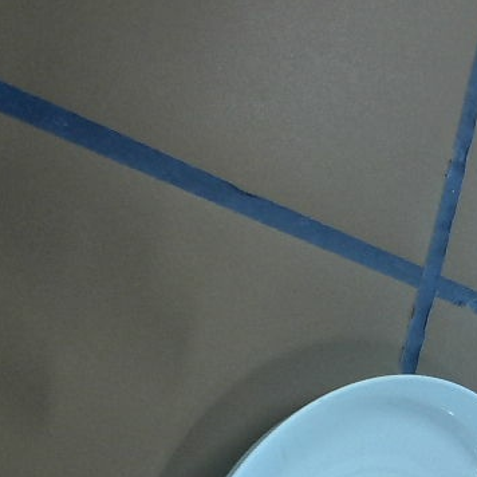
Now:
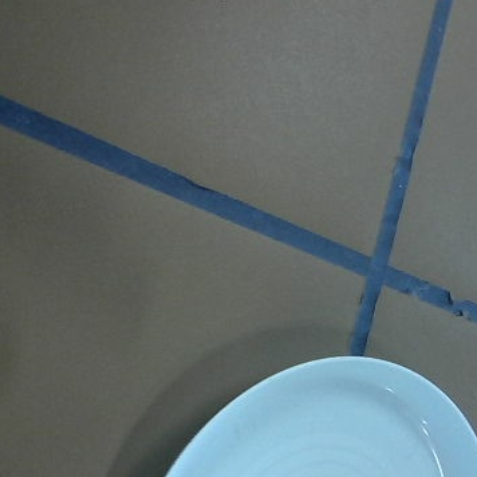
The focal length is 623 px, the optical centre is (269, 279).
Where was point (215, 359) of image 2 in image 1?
[260, 377]
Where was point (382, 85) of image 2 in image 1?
[434, 83]
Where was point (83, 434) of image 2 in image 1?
[123, 458]
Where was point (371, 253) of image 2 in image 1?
[423, 263]
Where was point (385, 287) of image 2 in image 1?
[437, 299]
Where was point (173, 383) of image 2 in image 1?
[217, 403]
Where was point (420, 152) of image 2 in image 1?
[473, 154]
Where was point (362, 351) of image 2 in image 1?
[414, 368]
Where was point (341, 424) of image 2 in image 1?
[392, 445]
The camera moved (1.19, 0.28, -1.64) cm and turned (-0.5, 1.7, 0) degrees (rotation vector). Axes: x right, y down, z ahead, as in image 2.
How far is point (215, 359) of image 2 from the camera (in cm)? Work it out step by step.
Same point in image 1: (260, 377)
Lens distortion: small
Without the rotation = (260, 377) rotated by (0.5, -1.7, 0) degrees = (242, 372)
Disparity in x = 242 − 215 = 27 px
Pixels from centre = 242 − 269 = -27 px
Depth = (focal length × move right − pixels from centre × move ahead) ÷ disparity = (623 × 1.19 − (-27) × (-1.64)) ÷ 27 = (741.37 − 44.28) ÷ 27 = 697.09 ÷ 27 = 25.8 cm
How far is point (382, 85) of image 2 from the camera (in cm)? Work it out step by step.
Same point in image 1: (434, 83)
Lens distortion: small
Without the rotation = (434, 83) rotated by (0.5, -1.7, 0) degrees = (415, 78)
Disparity in x = 415 − 382 = 33 px
Pixels from centre = 415 − 269 = 146 px
Depth = (focal length × move right − pixels from centre × move ahead) ÷ disparity = (623 × 1.19 − 146 × (-1.64)) ÷ 33 = (741.37 − (-239.44)) ÷ 33 = 980.81 ÷ 33 = 29.7 cm
